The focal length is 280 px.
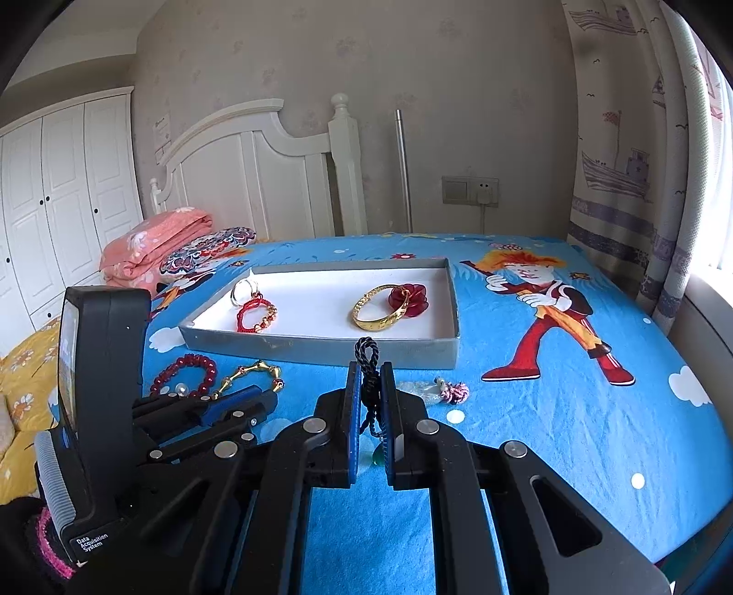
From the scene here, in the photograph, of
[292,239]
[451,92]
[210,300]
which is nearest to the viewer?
[210,300]

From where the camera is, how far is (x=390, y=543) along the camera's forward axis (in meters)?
0.107

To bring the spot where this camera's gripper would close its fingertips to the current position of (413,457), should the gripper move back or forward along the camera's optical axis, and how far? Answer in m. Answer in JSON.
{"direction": "back", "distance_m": 0.064}

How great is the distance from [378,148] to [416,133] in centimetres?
13.8

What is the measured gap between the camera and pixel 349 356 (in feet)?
0.763

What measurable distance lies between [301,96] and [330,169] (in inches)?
13.18

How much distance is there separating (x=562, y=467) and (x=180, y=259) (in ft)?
3.284

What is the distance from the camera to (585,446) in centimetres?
12.9

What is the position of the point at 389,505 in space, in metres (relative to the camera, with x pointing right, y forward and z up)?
(0.012, 0.129, -0.114)

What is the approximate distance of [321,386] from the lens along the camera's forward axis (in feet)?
0.735

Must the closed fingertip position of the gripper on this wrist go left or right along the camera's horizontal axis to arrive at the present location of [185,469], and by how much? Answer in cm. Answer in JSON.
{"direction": "left", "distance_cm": 4.7}

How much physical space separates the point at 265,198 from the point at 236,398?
104.9cm

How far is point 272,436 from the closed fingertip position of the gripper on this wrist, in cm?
10.4

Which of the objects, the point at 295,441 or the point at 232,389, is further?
the point at 232,389

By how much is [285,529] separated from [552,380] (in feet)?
0.739

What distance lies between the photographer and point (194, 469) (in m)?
0.051

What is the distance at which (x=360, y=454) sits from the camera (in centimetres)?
16.3

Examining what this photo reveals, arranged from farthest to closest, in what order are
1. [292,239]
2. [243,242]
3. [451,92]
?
1. [292,239]
2. [243,242]
3. [451,92]

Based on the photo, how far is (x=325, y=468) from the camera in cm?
6.1

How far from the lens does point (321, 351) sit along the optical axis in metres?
0.236

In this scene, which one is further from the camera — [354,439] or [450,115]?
[450,115]

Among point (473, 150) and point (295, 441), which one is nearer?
point (295, 441)

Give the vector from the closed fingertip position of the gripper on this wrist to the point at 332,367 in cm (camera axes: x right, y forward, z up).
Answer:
(-3.2, 11.3, -2.0)

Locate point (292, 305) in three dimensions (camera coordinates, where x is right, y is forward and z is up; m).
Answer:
(-0.095, 0.348, -0.003)

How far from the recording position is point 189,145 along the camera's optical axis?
1.078 meters

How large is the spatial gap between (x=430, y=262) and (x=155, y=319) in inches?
17.19

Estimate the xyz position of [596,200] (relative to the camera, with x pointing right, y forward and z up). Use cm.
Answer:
(44.7, 39.3, 20.1)
